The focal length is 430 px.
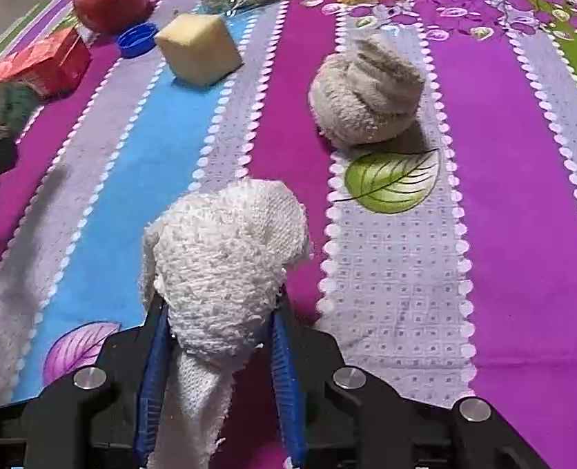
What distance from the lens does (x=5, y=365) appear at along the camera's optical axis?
0.17 m

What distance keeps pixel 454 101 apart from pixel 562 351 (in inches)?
5.57

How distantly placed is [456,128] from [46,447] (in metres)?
0.21

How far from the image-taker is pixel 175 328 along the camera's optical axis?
0.331ft

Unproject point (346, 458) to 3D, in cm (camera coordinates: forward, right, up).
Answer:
(6.9, 1.2, -4.0)

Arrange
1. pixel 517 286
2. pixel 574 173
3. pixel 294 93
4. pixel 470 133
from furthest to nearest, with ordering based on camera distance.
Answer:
1. pixel 294 93
2. pixel 470 133
3. pixel 574 173
4. pixel 517 286

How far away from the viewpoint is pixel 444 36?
0.25 meters

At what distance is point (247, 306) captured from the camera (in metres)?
0.10

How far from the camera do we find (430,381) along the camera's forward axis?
13.9 centimetres

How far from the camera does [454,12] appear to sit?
0.864ft

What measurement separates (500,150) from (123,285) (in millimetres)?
194

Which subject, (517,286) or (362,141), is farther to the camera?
(362,141)

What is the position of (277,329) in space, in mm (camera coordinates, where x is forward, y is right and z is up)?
(101, -2, -23)

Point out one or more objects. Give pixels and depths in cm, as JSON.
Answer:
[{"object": "grey cloth ball", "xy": [366, 99], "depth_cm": 18.0}, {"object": "white cloth wad", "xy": [228, 250], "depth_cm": 10.5}]

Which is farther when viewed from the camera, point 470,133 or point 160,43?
point 160,43

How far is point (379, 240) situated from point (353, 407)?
0.355ft

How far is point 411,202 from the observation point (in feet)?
0.60

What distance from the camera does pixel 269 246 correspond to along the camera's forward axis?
0.11 metres
